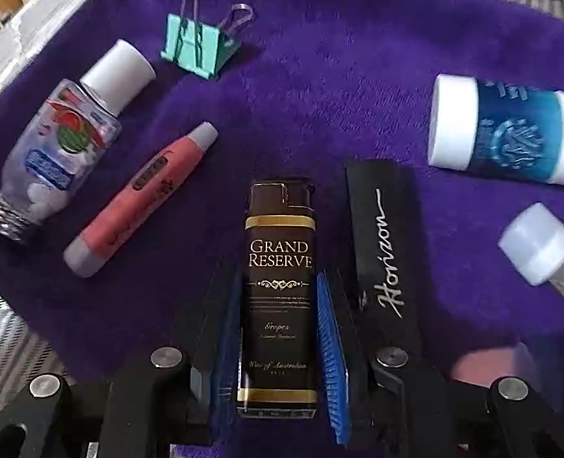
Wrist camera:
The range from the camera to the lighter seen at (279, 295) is 11.9 cm.
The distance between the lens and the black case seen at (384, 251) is 13.4 cm.
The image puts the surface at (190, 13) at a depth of 20.4 cm.
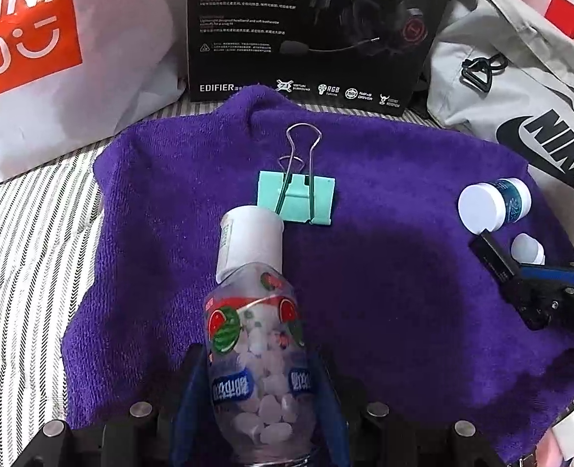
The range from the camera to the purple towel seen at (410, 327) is 14.2 cm.
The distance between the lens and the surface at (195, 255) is 14.5 cm.
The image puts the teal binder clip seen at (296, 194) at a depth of 16.2 cm.
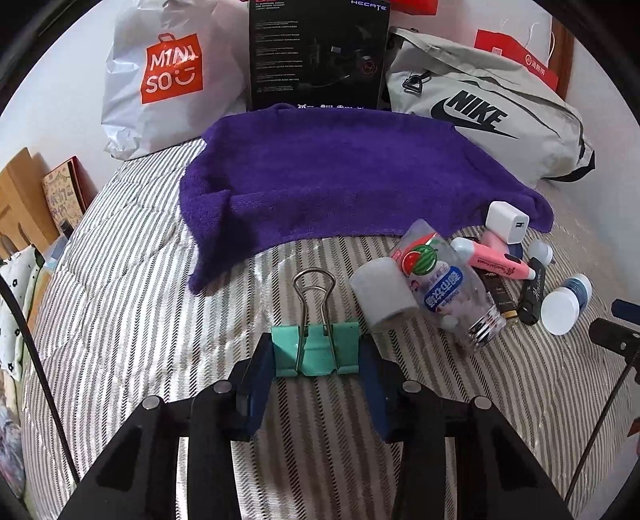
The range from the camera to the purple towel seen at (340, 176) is 21.7 cm.
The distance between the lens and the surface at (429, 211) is 15.9 cm.
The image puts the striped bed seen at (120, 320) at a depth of 12.6 cm.
